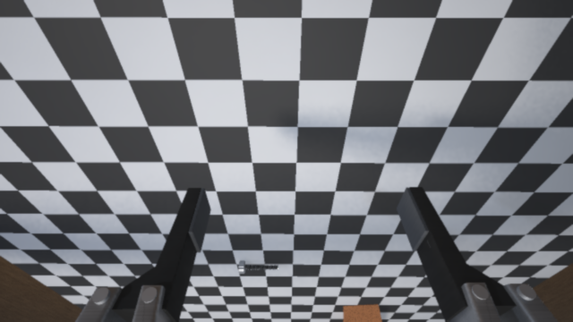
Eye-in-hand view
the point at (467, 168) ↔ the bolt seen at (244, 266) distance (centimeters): 24.9
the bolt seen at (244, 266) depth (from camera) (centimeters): 31.7
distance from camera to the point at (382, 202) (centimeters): 24.4
